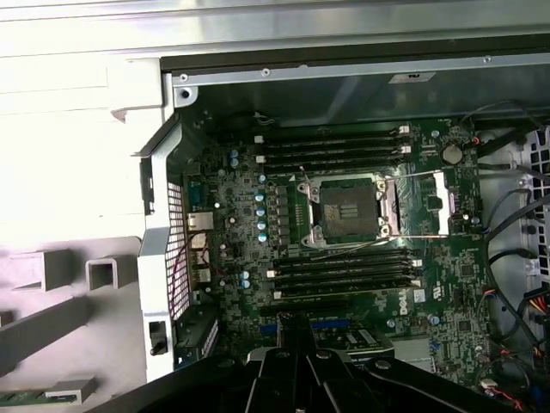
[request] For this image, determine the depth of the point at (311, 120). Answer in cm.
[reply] 34 cm
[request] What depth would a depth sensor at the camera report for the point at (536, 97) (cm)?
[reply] 30 cm
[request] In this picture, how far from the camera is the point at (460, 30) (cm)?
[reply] 38 cm
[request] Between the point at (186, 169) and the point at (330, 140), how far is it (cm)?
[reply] 15 cm
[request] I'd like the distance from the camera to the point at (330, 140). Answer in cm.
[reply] 36 cm
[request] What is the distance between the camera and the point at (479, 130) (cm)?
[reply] 37 cm
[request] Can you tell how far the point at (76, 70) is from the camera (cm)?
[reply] 37 cm
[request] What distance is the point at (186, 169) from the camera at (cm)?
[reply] 35 cm
